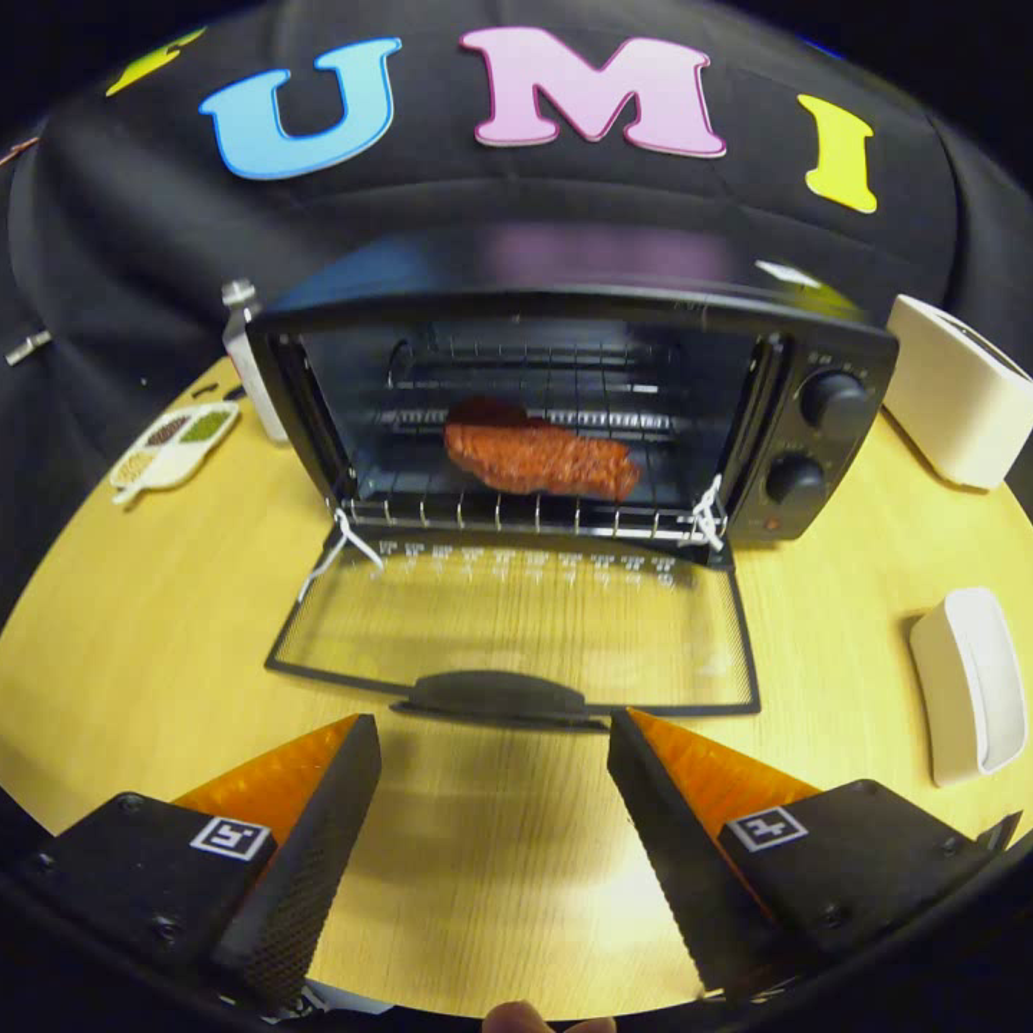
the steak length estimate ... 4.2 inches
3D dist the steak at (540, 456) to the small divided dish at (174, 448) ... 17.9 inches
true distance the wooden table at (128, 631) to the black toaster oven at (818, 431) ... 20.4 inches
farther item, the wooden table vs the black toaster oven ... The wooden table
